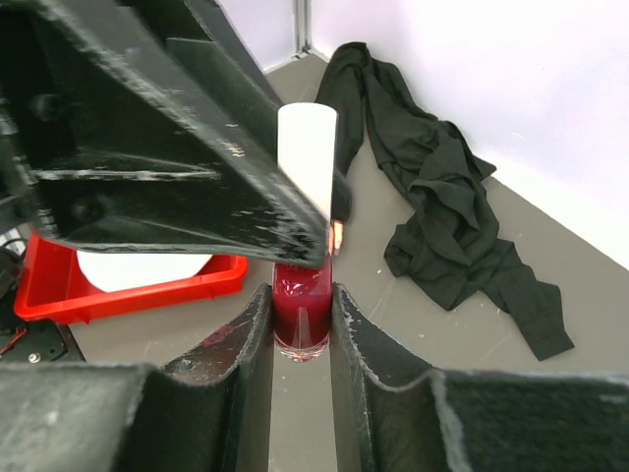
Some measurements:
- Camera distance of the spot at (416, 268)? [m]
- 0.562 m
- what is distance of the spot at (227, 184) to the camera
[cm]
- 9.9 cm
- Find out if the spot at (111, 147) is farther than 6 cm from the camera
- yes
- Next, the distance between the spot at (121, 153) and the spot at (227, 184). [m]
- 0.032 m
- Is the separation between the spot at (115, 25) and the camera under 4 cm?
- no
